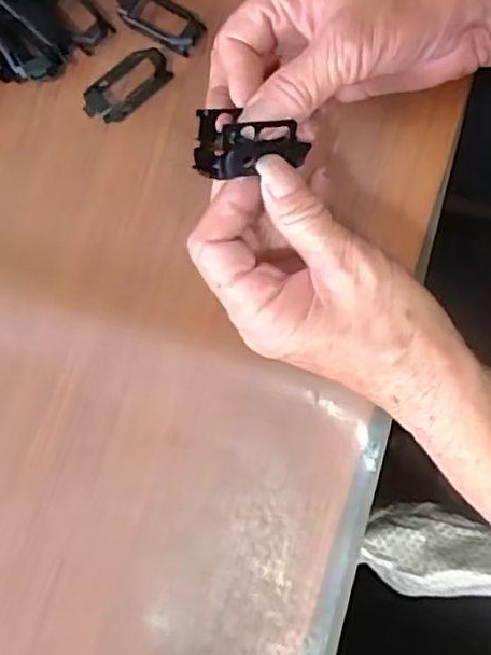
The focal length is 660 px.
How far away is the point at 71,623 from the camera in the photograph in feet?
1.219

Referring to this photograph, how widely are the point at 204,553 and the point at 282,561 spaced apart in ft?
0.127

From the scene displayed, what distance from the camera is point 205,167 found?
0.258 metres

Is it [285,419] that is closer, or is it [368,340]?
[368,340]

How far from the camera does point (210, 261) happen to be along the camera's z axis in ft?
0.850

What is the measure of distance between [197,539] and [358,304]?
0.166m

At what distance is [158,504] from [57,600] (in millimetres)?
68

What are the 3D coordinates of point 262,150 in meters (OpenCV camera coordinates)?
(0.007, -0.071, 0.257)

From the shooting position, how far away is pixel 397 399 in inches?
10.17

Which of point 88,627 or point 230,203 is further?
point 88,627

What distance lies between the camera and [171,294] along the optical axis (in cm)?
36.4

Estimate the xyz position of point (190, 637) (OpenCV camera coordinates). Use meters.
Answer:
(-0.023, 0.144, 0.360)

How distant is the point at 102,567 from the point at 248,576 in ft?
0.238

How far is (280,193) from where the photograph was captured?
0.258 meters

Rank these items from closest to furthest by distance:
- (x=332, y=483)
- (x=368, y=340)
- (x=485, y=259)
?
(x=368, y=340) → (x=332, y=483) → (x=485, y=259)

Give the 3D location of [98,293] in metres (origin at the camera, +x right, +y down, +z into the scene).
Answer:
(-0.076, -0.021, 0.368)

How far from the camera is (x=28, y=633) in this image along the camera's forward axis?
0.377m

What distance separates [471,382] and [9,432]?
23.8 centimetres

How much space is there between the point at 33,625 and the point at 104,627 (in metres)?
0.036

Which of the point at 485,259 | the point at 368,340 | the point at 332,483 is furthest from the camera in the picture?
the point at 485,259

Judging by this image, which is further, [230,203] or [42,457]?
[42,457]

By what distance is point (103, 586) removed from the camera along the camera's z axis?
0.367 meters

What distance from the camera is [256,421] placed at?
0.352 metres
